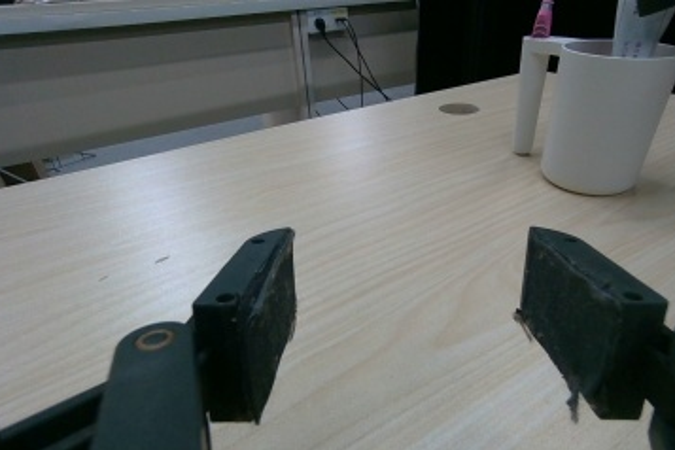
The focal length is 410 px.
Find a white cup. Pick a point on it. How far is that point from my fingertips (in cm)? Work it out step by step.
Where the fingertips would meet: at (413, 254), depth ~ 11.4 cm
White cup: at (613, 89), depth ~ 25.7 cm
Ahead = object depth - fingertip depth = 25.7 - 11.4 = 14.3 cm
Right of the fingertips ~ 13.9 cm
Down from the fingertips ~ -9.4 cm
Total distance = sqrt(ahead**2 + right**2 + down**2) = sqrt(14.3**2 + 13.9**2 + (-9.4)**2) = 22.0 cm
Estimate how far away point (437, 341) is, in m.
0.189
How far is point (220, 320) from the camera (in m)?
0.068
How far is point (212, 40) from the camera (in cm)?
134.9
